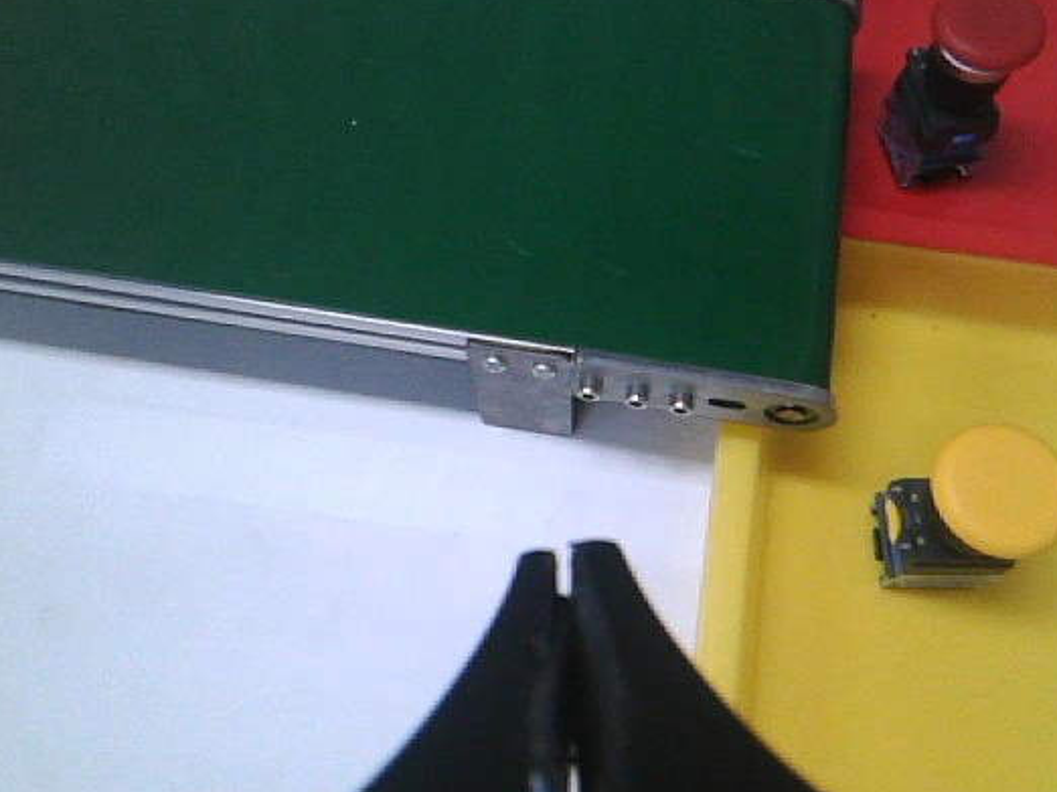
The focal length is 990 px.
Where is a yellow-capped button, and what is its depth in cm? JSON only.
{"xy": [1001, 487], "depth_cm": 27.5}
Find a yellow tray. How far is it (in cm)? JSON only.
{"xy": [1023, 720], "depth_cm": 32.3}
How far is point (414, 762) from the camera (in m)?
0.073
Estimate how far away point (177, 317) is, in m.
0.322
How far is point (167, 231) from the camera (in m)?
0.317
